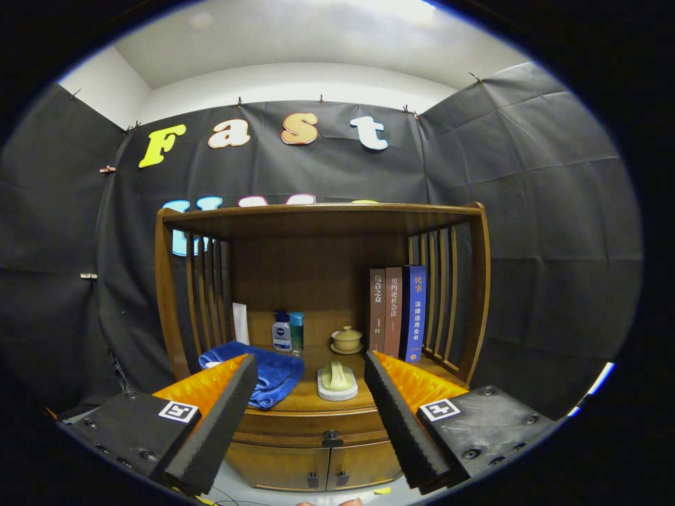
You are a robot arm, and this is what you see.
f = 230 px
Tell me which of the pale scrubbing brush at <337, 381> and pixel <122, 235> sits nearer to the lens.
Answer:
The pale scrubbing brush at <337, 381>
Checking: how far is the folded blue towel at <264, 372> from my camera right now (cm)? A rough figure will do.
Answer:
~35cm
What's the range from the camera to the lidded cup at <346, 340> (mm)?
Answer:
~550mm
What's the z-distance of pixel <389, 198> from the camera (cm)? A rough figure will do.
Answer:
~111cm
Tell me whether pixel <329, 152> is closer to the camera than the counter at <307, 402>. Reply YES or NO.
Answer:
NO
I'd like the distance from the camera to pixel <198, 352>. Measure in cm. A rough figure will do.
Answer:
~36cm
